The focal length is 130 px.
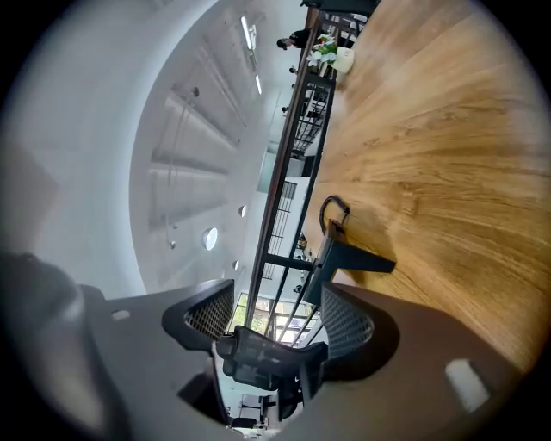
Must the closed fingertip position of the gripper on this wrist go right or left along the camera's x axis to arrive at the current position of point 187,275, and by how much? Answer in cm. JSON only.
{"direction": "left", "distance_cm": 304.4}

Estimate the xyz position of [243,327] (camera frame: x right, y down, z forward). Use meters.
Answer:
(-0.209, 0.662, 0.640)

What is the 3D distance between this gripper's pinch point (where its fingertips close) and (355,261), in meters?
0.135

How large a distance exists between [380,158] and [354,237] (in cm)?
17.4

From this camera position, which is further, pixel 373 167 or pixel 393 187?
pixel 373 167

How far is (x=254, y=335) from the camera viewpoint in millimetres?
622

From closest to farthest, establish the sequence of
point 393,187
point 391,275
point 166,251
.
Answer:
point 391,275 → point 393,187 → point 166,251

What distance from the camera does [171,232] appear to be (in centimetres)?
288.3

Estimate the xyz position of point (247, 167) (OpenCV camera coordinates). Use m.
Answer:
(-1.470, -2.507, 5.998)

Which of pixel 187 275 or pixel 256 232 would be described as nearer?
pixel 187 275

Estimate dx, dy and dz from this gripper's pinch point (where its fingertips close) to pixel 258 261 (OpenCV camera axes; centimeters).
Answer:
(-12.2, 23.7, 74.9)

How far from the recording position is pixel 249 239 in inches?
273.64

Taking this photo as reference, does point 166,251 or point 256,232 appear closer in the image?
point 166,251

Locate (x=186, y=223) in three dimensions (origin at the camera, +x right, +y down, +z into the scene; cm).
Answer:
(-282.6, 14.3, 354.0)

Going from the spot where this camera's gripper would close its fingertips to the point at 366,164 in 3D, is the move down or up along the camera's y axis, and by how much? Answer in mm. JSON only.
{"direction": "up", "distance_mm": 181}

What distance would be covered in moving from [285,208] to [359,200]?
6.376 metres

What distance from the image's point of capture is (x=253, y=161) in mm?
5939

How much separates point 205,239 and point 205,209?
2.556 m

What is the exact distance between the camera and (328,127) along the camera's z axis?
1.898 feet

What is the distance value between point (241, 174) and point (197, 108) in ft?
11.989

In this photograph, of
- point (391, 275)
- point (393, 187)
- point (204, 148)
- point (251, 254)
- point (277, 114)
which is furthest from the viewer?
point (251, 254)

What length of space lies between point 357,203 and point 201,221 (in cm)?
506.4

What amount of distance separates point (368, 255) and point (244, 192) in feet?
21.736

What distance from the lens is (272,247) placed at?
698.4 cm

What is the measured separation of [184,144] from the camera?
2734 mm

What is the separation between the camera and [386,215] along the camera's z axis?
0.599 feet

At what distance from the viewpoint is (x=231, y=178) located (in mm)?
6063
